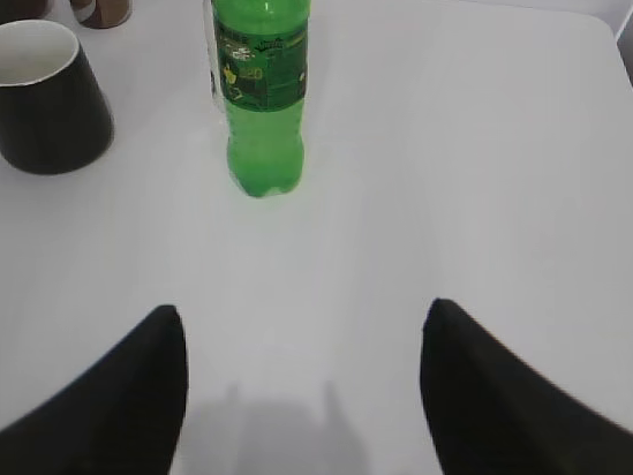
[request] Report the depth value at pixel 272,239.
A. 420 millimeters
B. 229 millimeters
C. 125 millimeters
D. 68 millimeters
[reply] A.
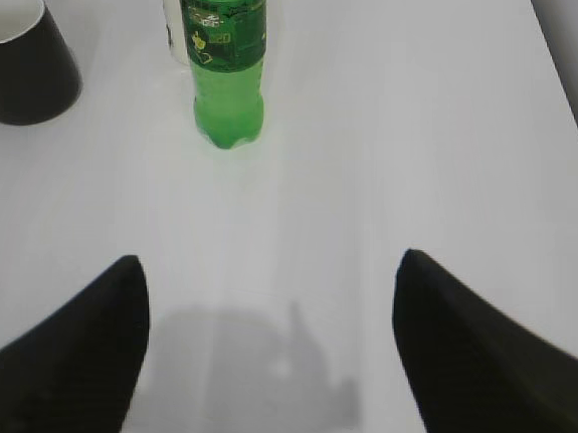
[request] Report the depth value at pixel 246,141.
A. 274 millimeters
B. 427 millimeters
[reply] B.
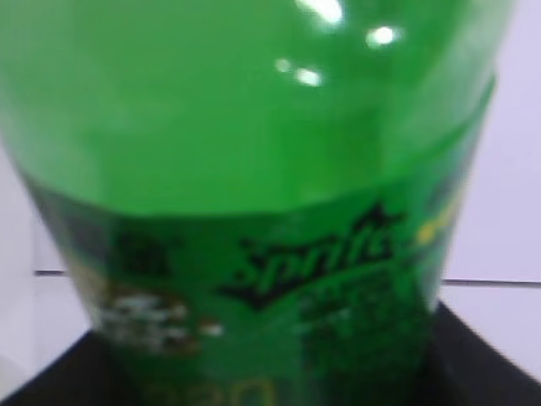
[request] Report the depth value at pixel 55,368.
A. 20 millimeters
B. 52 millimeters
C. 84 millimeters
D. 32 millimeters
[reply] C.
